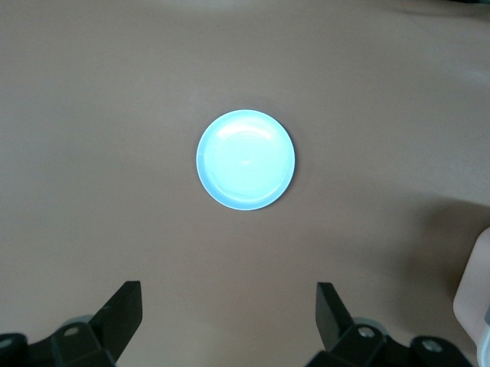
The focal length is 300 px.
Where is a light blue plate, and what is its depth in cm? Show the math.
Location: (246, 151)
Edge pixels: (245, 110), (245, 209)
Apparent size = 209 − 110 = 99 px
Actual size ≈ 18.5 cm
Distance from the camera = focal length × actual size / apparent size = 300 × 18.5 / 99 = 56.1 cm
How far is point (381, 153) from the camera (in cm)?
51.8
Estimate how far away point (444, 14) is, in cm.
47.7
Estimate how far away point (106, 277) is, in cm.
65.7
